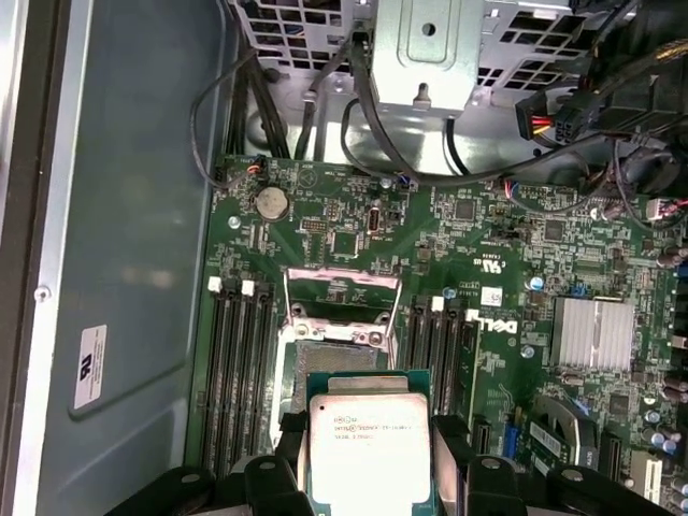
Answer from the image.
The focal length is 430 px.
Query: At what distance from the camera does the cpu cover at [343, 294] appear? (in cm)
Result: 27.2 cm
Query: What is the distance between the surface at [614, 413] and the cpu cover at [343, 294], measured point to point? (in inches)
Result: 7.4 in
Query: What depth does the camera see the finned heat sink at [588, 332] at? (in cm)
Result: 25.8 cm
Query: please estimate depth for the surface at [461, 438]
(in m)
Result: 0.129 m
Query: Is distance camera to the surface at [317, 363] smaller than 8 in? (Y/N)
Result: N
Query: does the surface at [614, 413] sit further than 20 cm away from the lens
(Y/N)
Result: Y
